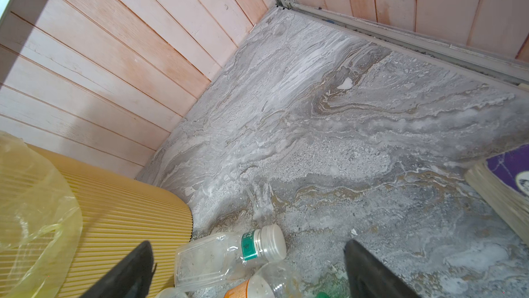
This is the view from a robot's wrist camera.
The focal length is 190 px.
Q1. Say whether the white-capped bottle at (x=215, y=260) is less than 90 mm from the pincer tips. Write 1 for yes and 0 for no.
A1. 0

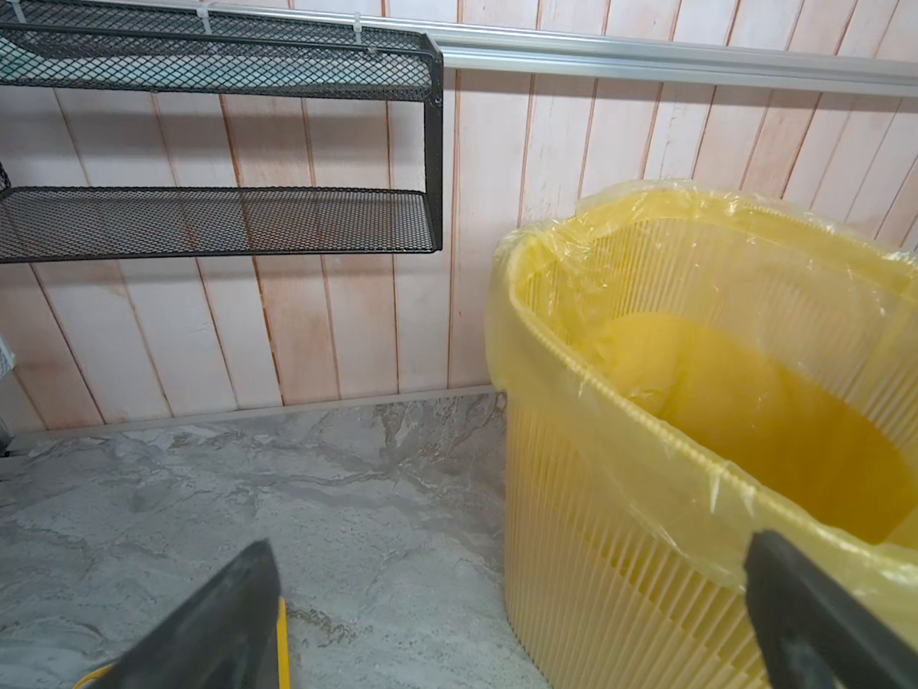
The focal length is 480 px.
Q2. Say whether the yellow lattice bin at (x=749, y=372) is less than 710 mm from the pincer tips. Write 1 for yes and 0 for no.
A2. 1

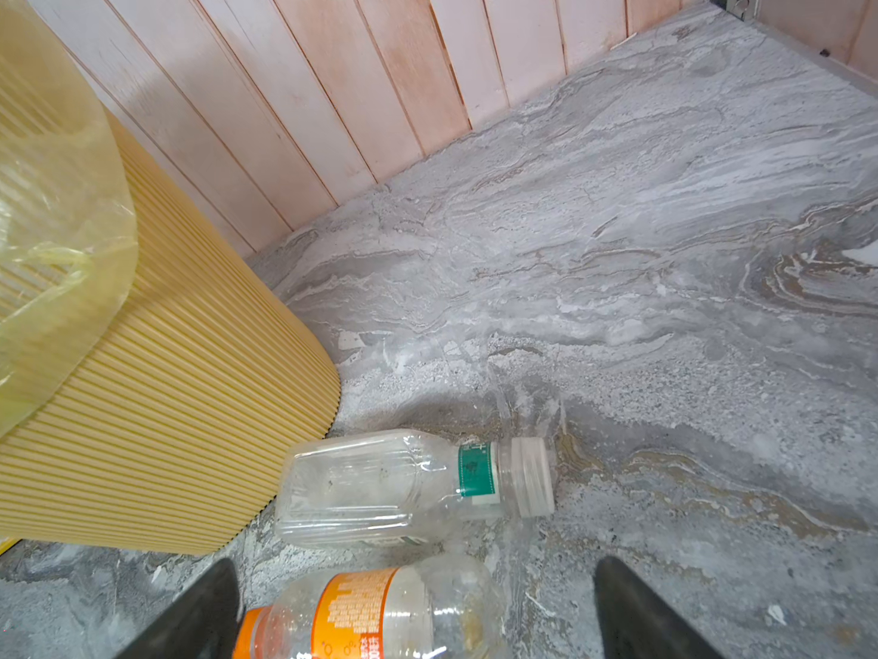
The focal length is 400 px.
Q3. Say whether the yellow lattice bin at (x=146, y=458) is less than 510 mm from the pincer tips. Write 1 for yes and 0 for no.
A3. 1

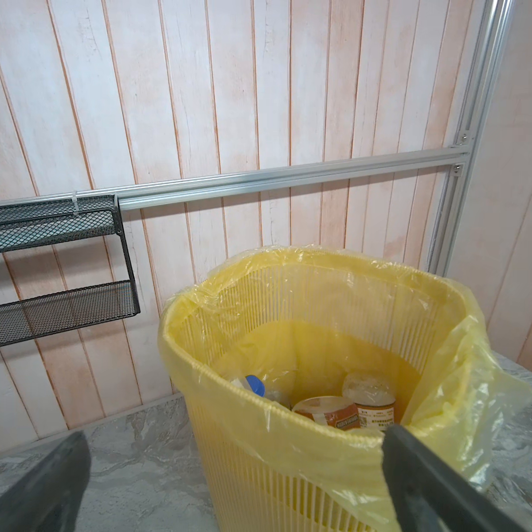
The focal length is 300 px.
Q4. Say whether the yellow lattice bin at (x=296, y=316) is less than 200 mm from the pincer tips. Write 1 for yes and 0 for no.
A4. 0

